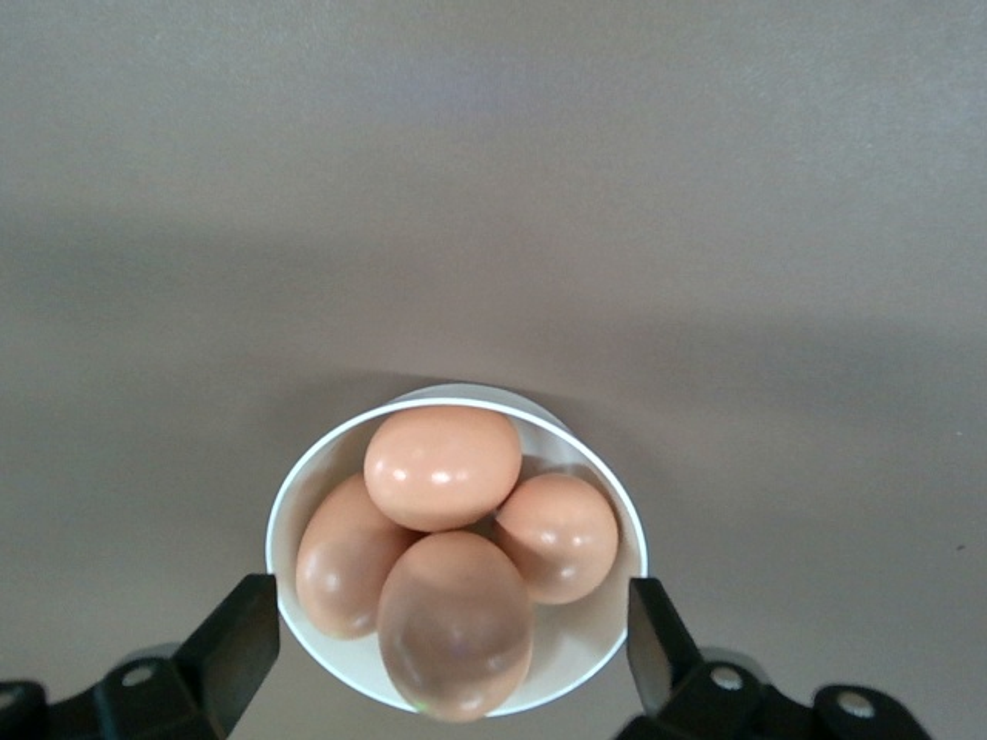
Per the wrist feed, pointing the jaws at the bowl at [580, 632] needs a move down.
